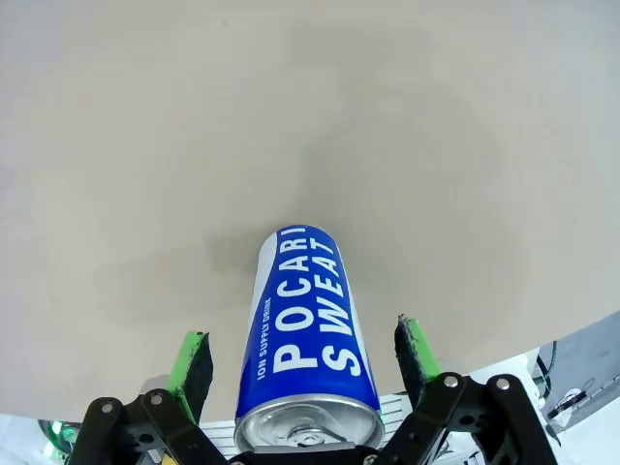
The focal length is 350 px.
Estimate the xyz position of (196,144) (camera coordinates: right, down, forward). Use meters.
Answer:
(-0.065, -0.054, 0.187)

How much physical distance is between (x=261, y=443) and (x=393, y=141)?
0.168m

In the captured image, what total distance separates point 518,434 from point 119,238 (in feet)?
0.767

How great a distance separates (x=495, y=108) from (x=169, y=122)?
0.198m

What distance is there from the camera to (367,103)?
18.3 cm

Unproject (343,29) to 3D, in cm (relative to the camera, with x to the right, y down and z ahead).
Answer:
(1.8, -11.4, 16.4)

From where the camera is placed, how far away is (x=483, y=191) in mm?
210

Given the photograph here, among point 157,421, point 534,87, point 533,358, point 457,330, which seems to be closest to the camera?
point 157,421

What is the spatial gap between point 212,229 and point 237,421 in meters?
0.136

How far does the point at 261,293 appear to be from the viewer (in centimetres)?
15.7

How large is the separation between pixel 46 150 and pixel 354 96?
0.200m

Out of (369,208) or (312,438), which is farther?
(369,208)

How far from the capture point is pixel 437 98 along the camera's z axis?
0.601 ft

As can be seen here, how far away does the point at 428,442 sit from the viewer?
0.074 m

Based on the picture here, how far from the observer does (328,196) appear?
0.205 meters

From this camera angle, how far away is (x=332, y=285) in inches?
6.02

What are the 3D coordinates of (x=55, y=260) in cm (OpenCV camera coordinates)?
(-19.0, 1.6, 21.0)

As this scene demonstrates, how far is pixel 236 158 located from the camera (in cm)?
19.2

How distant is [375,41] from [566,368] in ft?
7.906

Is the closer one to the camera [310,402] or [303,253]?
[310,402]

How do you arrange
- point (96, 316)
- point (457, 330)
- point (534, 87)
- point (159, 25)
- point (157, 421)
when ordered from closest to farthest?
point (157, 421) < point (159, 25) < point (534, 87) < point (96, 316) < point (457, 330)

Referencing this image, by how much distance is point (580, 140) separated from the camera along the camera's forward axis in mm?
196

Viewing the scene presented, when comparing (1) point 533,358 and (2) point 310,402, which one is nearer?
(2) point 310,402
